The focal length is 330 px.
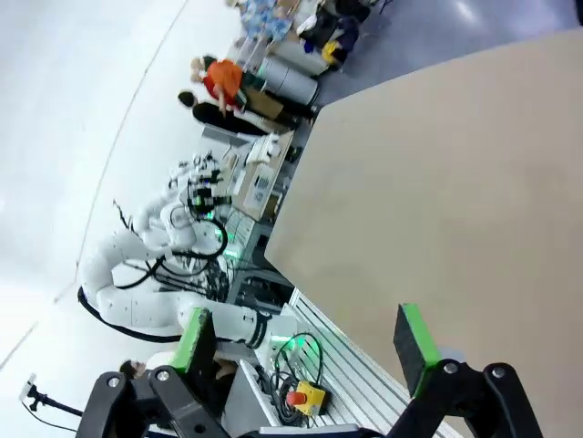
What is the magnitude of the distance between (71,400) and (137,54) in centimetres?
397.9

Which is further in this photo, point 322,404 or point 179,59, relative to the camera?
point 179,59

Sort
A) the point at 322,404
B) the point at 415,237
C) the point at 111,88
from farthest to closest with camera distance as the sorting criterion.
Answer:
the point at 111,88, the point at 322,404, the point at 415,237

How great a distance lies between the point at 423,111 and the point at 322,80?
412.3 centimetres

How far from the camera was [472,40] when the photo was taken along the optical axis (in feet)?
5.71

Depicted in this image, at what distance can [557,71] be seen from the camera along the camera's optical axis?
328mm

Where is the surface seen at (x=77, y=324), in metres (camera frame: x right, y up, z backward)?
(-2.563, -1.179, -3.231)

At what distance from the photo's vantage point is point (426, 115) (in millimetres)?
604

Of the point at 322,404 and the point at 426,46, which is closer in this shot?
the point at 322,404

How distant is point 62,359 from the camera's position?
102.85 inches

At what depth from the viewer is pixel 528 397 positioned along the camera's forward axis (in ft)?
0.84

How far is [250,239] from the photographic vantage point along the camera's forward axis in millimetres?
2157

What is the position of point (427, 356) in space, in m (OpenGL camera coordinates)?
(0.045, -0.044, -0.099)

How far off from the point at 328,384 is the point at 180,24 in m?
4.39

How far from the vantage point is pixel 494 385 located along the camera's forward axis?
8.0 centimetres

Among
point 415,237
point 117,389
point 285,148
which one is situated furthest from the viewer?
point 285,148

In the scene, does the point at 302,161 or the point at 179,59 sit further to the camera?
the point at 179,59

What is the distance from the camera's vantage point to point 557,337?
25.4 cm

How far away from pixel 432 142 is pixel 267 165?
1.75m

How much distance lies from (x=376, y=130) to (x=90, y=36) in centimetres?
434.9

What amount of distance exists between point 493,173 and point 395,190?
228mm

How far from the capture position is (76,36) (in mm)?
3142

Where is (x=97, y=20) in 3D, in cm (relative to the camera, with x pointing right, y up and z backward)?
(-254.9, 267.2, -317.8)
